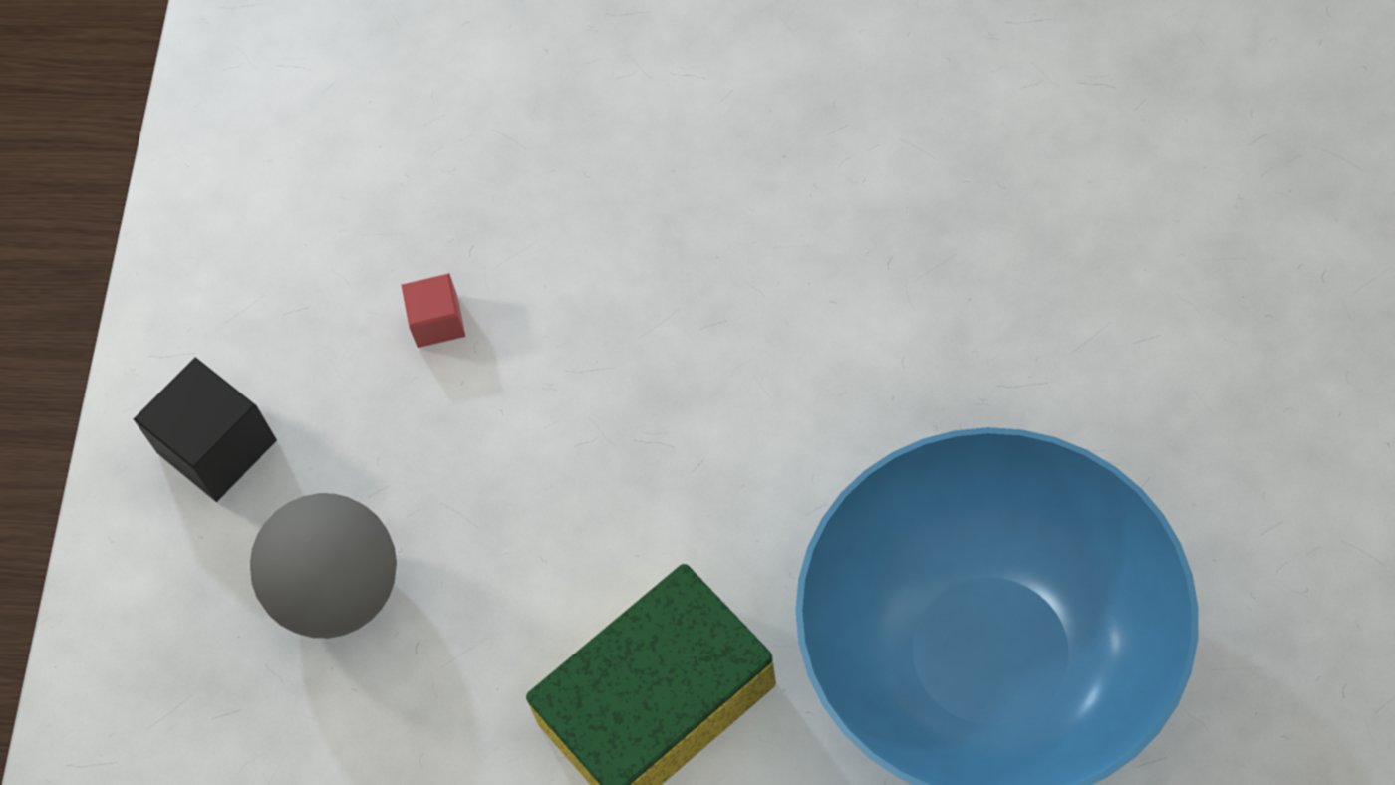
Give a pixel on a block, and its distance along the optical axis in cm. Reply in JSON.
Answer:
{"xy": [432, 310], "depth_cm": 109.9}

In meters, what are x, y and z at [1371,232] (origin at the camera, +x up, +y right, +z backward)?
(0.079, 0.332, -1.107)

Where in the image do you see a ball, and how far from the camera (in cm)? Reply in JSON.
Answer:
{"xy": [323, 565], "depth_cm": 100.2}

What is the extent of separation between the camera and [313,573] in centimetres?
100.2

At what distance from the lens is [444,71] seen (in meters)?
1.190

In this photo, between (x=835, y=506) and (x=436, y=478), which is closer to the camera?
(x=835, y=506)

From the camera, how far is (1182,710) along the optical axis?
100.9 cm

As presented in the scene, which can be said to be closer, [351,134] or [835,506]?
[835,506]

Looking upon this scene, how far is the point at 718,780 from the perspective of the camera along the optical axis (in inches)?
39.82

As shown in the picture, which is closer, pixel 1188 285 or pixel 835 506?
pixel 835 506

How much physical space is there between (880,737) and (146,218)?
47.3cm

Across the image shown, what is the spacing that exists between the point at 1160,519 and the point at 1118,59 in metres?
0.287

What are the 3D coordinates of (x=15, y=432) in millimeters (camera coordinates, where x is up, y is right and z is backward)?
(-35, -599, -1972)

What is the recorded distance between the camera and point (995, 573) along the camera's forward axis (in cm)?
104.0

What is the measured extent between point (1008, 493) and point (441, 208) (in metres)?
0.331

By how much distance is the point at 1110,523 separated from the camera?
101.5cm

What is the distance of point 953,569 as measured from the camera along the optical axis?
1.041m

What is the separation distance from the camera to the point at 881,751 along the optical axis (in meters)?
0.972

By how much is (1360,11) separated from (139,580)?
680mm
